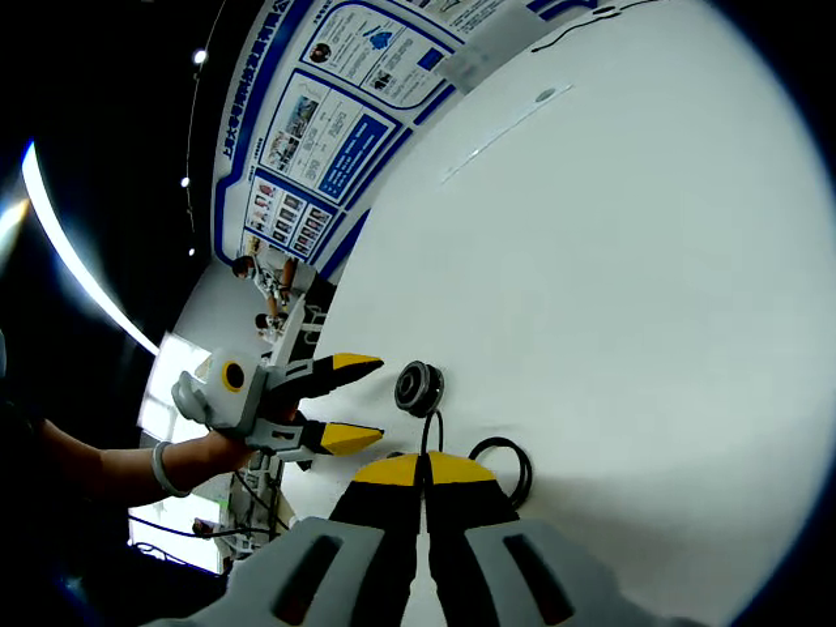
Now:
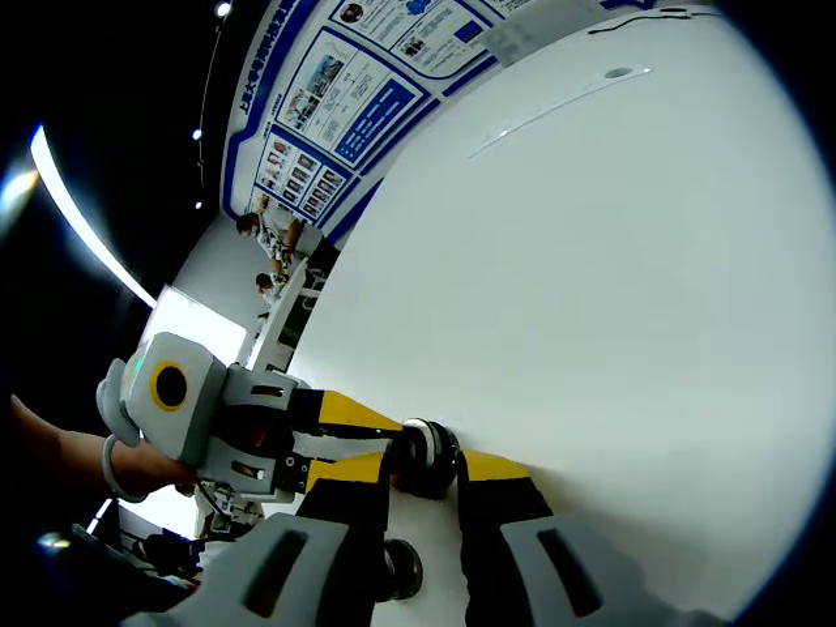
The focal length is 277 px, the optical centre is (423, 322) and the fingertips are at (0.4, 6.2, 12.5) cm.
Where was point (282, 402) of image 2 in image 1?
[308, 371]
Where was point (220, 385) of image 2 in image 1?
[263, 379]
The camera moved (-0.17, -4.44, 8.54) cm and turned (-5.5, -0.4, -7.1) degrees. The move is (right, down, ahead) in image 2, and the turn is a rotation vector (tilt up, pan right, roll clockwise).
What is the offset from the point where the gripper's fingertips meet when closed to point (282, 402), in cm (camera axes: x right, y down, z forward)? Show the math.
Same point in image 1: (308, 371)
Lens distortion: too large to triangulate
Estimated depth ≈ 14.2 cm
Right of the camera ≈ -8.2 cm
Down from the camera ≈ 4.7 cm
From the fingertips = (right, down, depth) - fingertips = (-8.2, 4.7, 14.2) - (0.4, 6.2, 12.5) = (-8.6, -1.5, 1.7) cm
Is that point where the fingertips would close? no
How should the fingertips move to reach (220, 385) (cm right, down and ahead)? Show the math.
Same point in image 1: (263, 379)
Lens distortion: too large to triangulate
Estimated depth ≈ 14.2 cm
Right of the camera ≈ -13.3 cm
Down from the camera ≈ 4.1 cm
From the fingertips = (right, down, depth) - fingertips = (-13.3, 4.1, 14.2) - (0.4, 6.2, 12.5) = (-13.7, -2.1, 1.7) cm
Is that point where the fingertips would close? no
